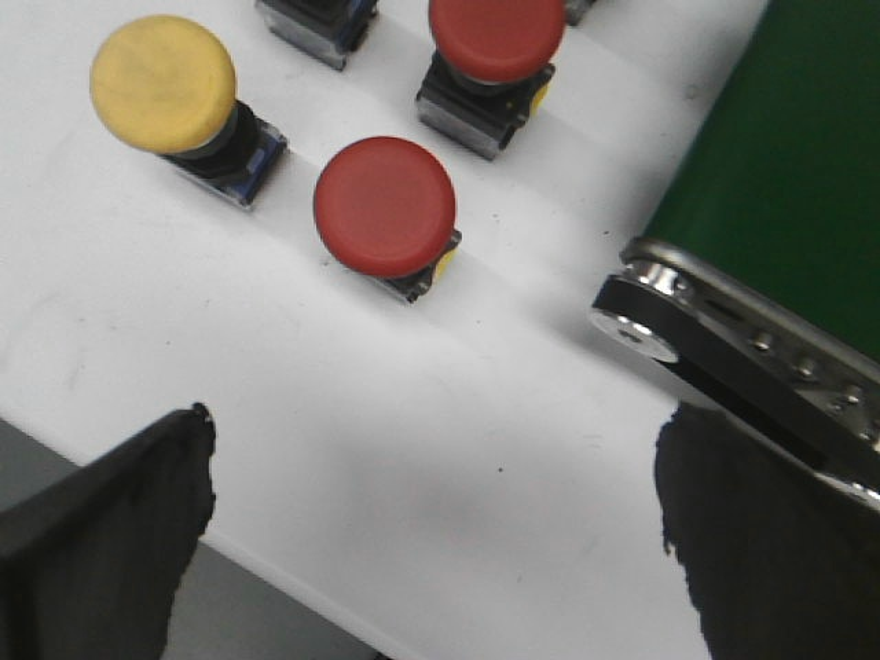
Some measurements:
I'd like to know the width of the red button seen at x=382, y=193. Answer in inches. 1.5 inches
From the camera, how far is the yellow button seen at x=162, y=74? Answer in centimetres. 18.0 centimetres
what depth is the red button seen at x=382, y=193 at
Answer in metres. 0.178 metres
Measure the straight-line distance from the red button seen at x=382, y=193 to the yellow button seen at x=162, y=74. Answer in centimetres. 6.6 centimetres
